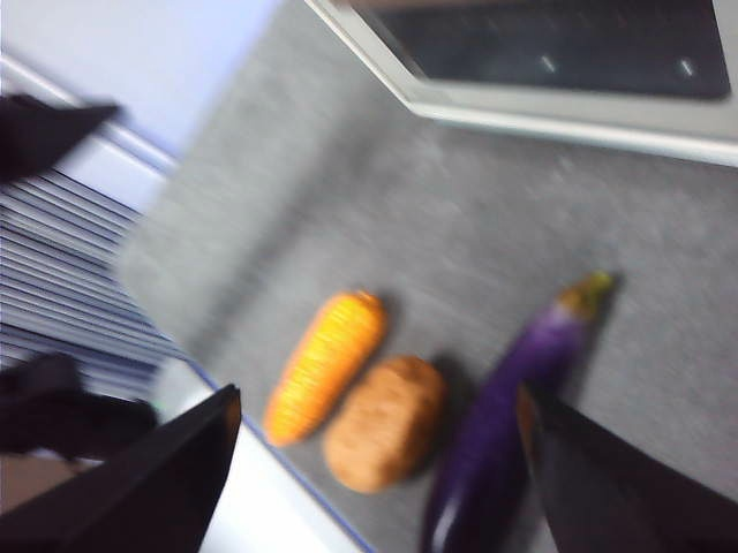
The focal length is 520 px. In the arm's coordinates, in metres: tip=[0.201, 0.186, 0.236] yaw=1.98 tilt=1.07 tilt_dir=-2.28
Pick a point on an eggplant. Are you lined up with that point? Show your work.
Eggplant: at (480, 478)
Going straight down, the gripper lands at: (635, 502)
Offset right in the picture ≈ -0.070 m
Offset up in the picture ≈ 0.014 m
Picture right, in the arm's axes = (cos(yaw), sin(yaw)) = (cos(1.98), sin(1.98)) = (-0.398, 0.917)
Picture up, in the arm's axes = (-sin(yaw), cos(yaw)) = (-0.917, -0.398)
Move = offset right × picture right + offset up × picture up = -0.070 × (-0.398, 0.917) + 0.014 × (-0.917, -0.398) = (0.015, -0.070) m
Goal = tip + move = (0.201, 0.186) + (0.015, -0.070) = (0.216, 0.116) m
Distance to move = √(0.015² + (-0.070)²) = 0.072 m
Lined up (within 0.02 m)? 0.072 ≥ 0.02, so no
